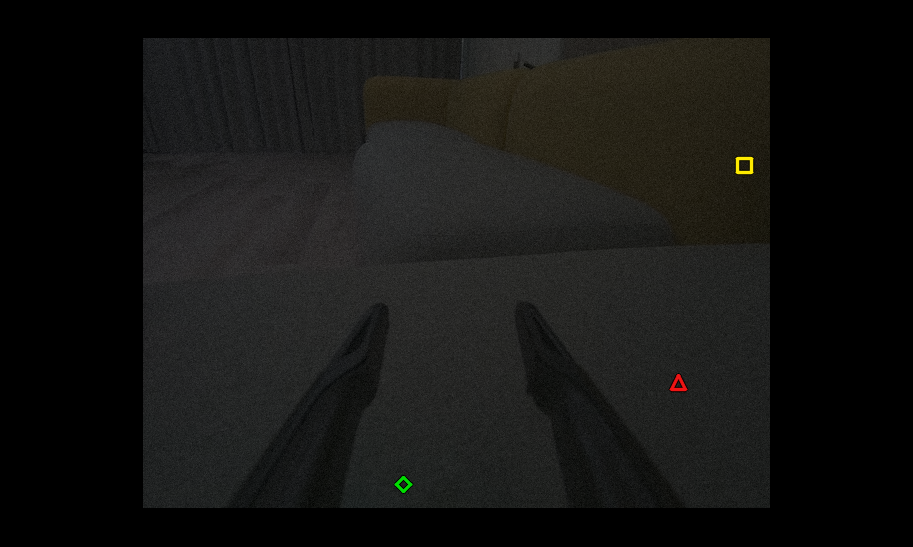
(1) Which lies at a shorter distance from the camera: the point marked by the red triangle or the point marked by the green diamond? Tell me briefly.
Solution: The point marked by the green diamond.
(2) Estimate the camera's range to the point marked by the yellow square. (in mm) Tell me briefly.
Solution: About 549 mm from the camera.
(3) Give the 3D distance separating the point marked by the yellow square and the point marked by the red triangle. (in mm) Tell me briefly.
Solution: Best guess: 602 mm.
